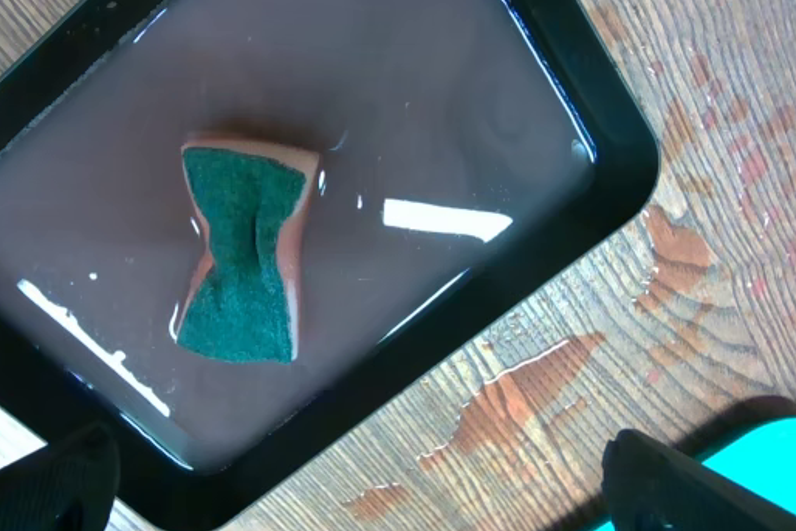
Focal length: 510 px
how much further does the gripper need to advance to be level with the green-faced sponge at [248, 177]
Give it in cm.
12.4 centimetres in the pointing direction.

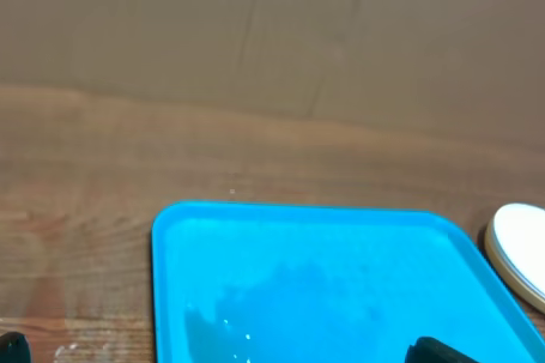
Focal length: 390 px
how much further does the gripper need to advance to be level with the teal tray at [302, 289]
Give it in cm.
26.7 centimetres in the pointing direction.

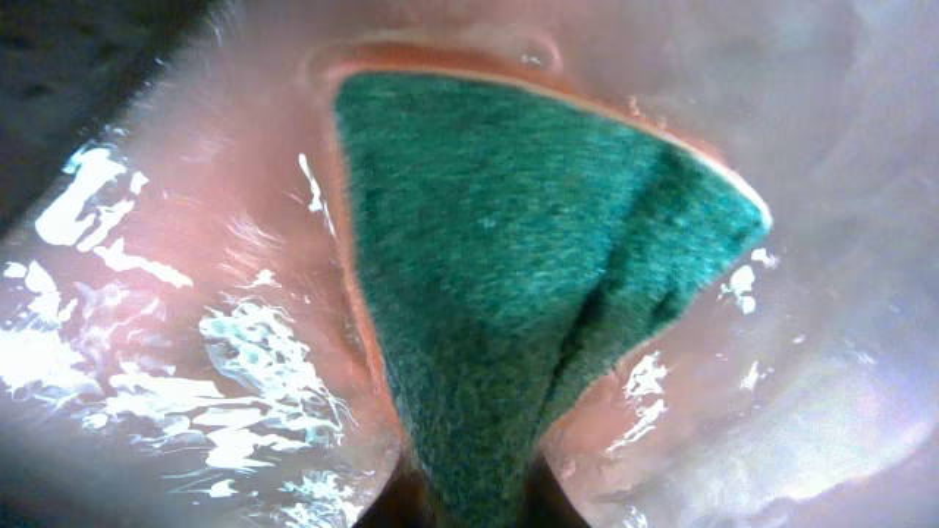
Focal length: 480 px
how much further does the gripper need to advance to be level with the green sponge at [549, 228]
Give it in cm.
0.5 centimetres in the pointing direction.

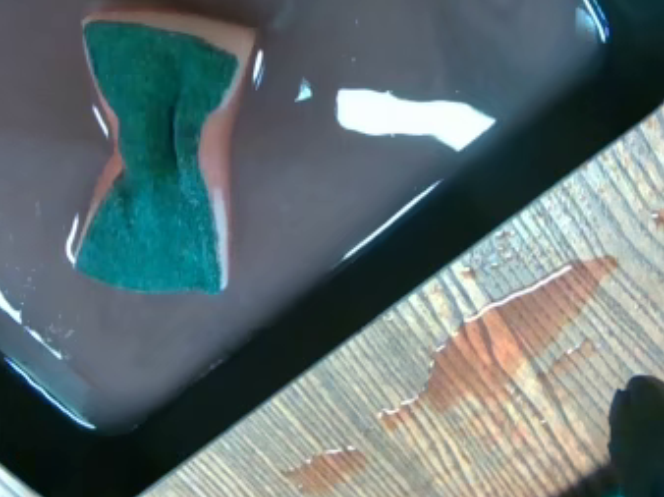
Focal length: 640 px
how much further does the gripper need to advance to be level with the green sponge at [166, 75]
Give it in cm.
12.5 centimetres in the pointing direction.

